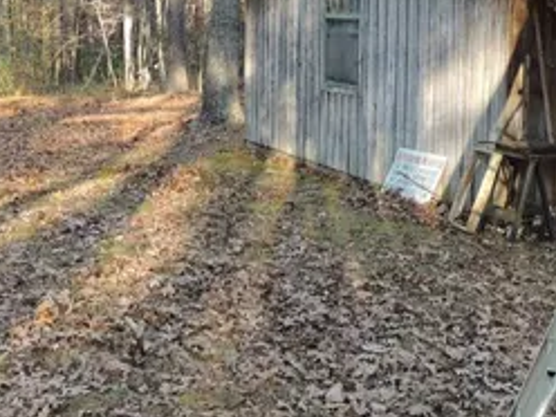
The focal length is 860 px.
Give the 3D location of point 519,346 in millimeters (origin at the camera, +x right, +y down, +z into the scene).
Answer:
(1751, 995, 6186)

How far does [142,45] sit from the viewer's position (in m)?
32.5

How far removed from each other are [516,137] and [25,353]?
231 inches

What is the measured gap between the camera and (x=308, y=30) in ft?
43.1

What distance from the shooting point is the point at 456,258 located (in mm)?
8418

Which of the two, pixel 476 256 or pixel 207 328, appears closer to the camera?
pixel 207 328

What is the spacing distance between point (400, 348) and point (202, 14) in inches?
1314

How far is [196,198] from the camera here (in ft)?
35.4

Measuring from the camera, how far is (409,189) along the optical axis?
35.3 feet

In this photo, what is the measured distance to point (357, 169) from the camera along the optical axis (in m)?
12.1

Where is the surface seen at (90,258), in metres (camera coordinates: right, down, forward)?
(-1.74, 0.46, 8.19)

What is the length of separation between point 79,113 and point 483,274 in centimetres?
1374

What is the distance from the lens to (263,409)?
5268mm

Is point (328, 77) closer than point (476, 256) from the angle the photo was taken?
No

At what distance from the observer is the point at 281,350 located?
616 centimetres

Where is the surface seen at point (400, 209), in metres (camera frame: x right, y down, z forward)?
(1.47, 0.01, 10.25)

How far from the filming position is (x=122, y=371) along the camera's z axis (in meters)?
5.79

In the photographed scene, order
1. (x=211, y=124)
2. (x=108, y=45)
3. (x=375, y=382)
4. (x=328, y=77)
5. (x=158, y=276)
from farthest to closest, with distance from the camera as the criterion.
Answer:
(x=108, y=45), (x=211, y=124), (x=328, y=77), (x=158, y=276), (x=375, y=382)

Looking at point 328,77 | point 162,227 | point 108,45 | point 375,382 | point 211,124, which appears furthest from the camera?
point 108,45

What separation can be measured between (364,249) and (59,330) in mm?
3358

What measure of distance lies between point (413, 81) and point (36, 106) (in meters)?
12.7

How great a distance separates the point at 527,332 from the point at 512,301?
2.45 feet

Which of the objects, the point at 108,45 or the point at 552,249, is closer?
the point at 552,249
